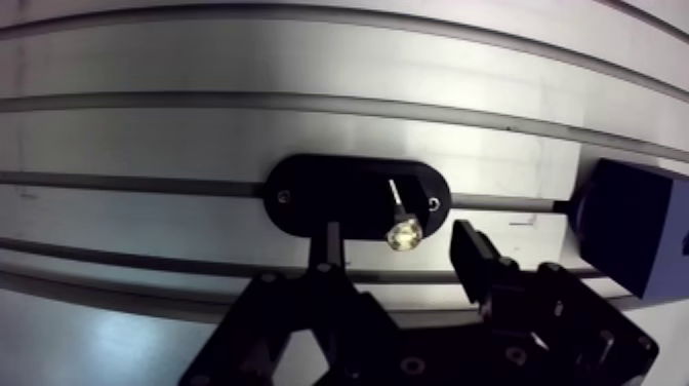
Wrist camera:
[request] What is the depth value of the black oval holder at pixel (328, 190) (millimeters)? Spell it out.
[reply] Two hundred six millimetres
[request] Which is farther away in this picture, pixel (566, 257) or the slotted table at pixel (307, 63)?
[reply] Pixel (566, 257)
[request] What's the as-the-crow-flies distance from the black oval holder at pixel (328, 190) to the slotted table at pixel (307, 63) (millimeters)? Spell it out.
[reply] Sixty-nine millimetres
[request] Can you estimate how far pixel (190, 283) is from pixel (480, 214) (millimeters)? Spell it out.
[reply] One hundred eighty-four millimetres
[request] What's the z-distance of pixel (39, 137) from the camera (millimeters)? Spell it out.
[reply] Two hundred millimetres
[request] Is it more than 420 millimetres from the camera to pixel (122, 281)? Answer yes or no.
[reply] No
